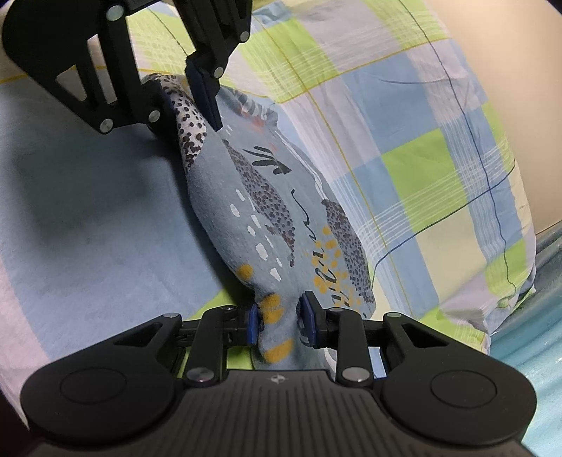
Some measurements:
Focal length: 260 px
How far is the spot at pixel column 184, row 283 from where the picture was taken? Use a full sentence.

The estimated depth of the spot at pixel column 184, row 283 from the camera is 126 mm.

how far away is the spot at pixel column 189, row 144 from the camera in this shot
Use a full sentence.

The distance from the camera to the spot at pixel column 189, row 144 is 128 mm.

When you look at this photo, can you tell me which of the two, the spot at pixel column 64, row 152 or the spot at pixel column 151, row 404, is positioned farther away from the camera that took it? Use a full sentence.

Between the spot at pixel column 64, row 152 and the spot at pixel column 151, row 404, the more distant from the lens is the spot at pixel column 64, row 152.

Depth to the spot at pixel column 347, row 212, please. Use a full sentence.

The range from the camera to the spot at pixel column 347, row 212 is 455 mm.

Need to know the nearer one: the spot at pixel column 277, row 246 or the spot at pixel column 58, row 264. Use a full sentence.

Of the spot at pixel column 277, row 246 and the spot at pixel column 58, row 264, the camera is closer to the spot at pixel column 58, row 264.

